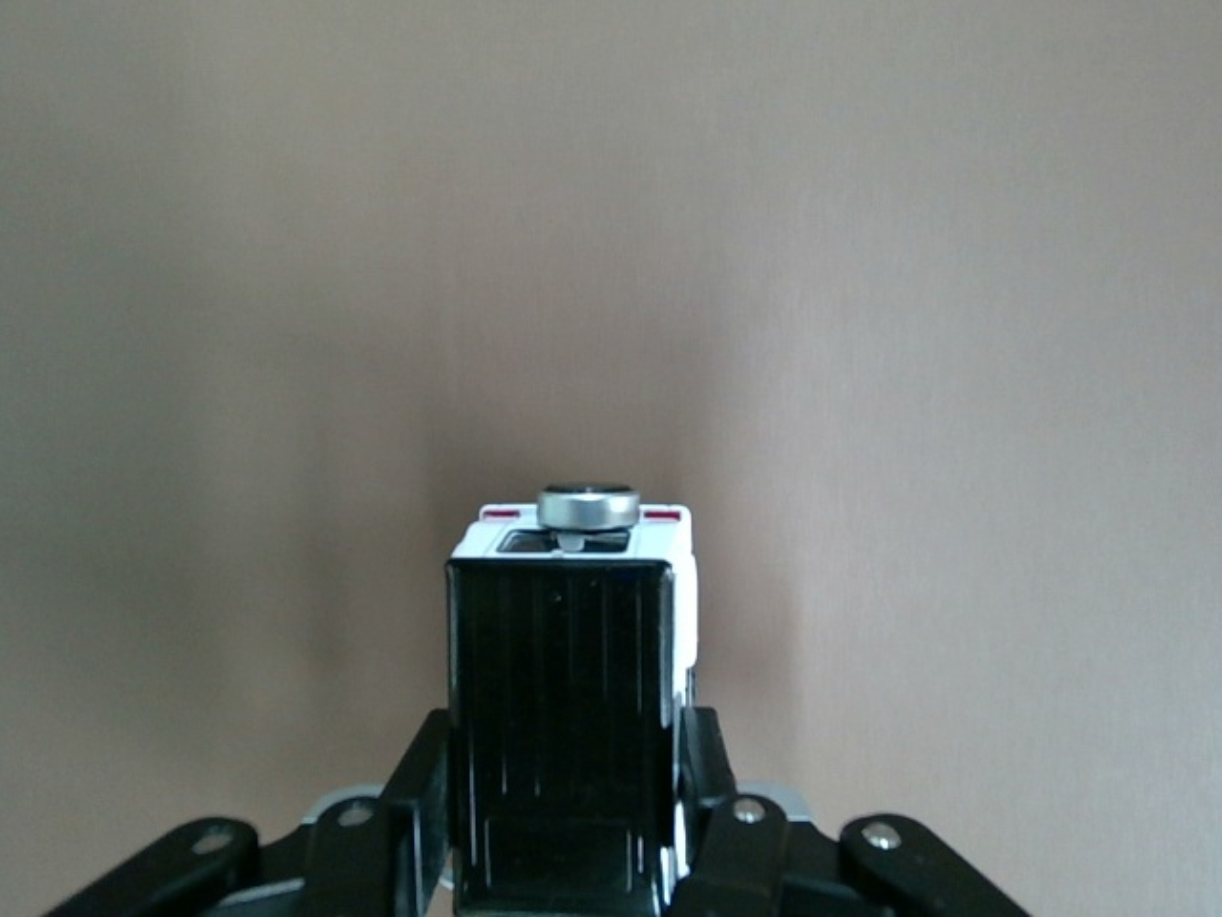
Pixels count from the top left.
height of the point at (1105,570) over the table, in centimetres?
about 0.0 cm

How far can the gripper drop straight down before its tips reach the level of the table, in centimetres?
about 2.3 cm

